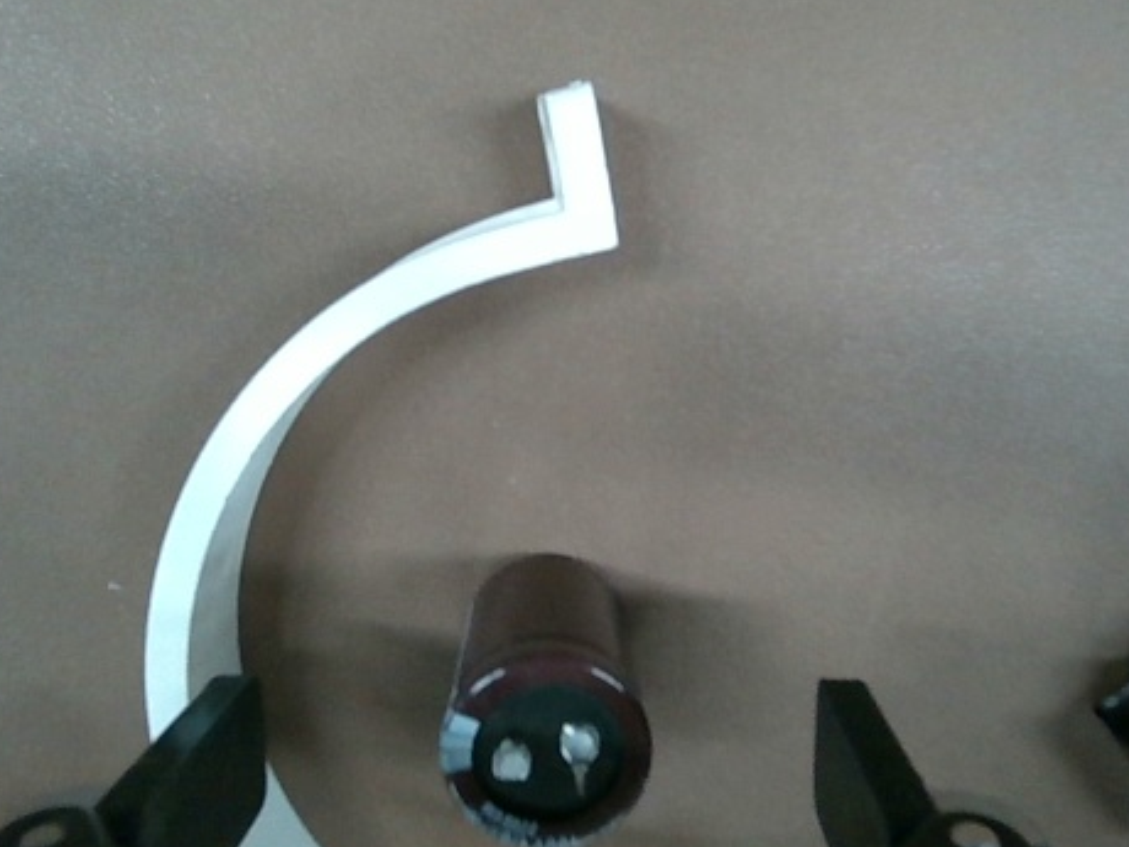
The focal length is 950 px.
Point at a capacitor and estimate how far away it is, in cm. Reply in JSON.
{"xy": [546, 737], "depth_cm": 13.2}
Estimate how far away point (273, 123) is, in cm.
16.3
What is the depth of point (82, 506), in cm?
17.0
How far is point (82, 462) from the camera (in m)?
0.17
